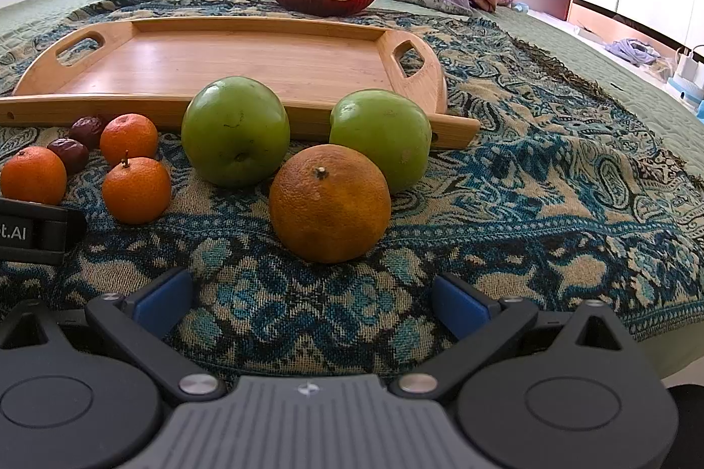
Seen from the camera, does the brownish fruit at column 329, row 197 appear closer or farther than the wooden tray at column 147, row 67?
=> Closer.
Where the wooden tray at column 147, row 67 is the reference, is the brownish fruit at column 329, row 197 right or left of it in the photo?
=> Right.
Is the width of the brownish fruit at column 329, row 197 greater than 0.033m? True or false?
=> True.
On the screen, to get to the brownish fruit at column 329, row 197, which vertical direction does the wooden tray at column 147, row 67 need to take?
=> Down.
